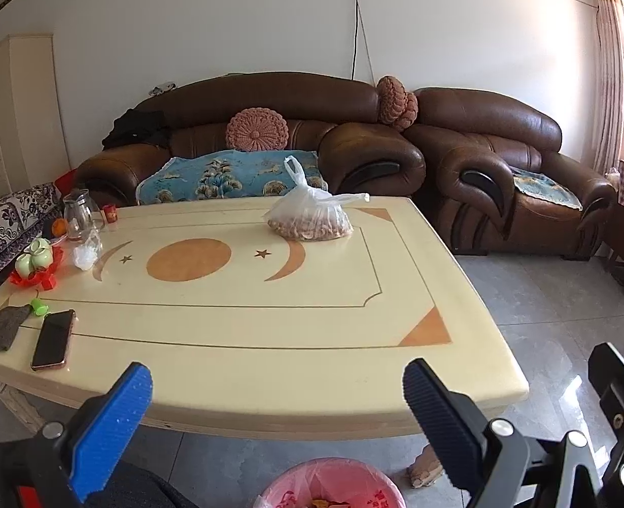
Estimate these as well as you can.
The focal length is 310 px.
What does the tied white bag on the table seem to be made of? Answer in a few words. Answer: Thin plastic
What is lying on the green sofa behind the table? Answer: The sofa is brown; a blue patterned cover and a round cushion are on it.
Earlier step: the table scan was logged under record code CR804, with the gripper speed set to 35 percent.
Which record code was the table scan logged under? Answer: The table scan was logged under record code CR804.
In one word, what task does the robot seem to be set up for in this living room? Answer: Tidying
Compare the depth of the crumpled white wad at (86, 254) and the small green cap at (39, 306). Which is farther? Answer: Of the crumpled white wad at (86, 254) and the small green cap at (39, 306), the one sitting further away is the crumpled white wad.
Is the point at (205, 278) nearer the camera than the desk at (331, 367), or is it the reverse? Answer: Of the desk at (331, 367) and the point at (205, 278), the one nearer the lens is the desk at (331, 367).
